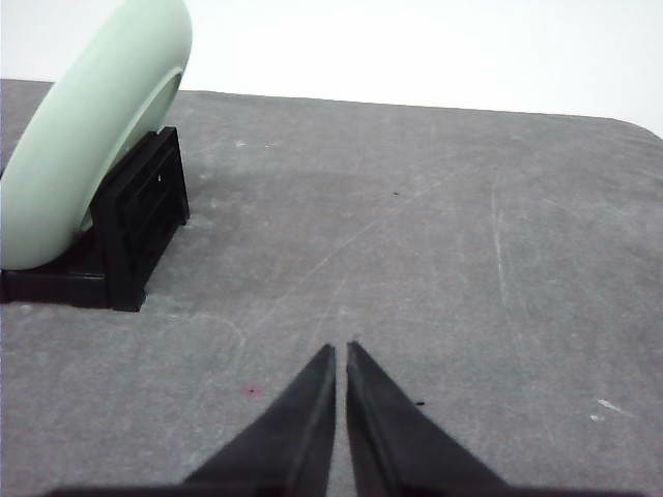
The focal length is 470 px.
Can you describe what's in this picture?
A pale green, rounded dish stands tilted in a black rack at the left of a scuffed grey surface, with the dark tips of a gripper at the bottom and a white background behind.

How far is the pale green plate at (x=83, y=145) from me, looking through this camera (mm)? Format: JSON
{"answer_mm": 215}

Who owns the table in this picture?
The photo doesn't show who owns it, so I can't tell.

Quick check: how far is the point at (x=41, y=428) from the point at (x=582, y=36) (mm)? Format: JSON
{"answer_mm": 724}

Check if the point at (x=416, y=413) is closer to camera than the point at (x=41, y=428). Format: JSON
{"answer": true}

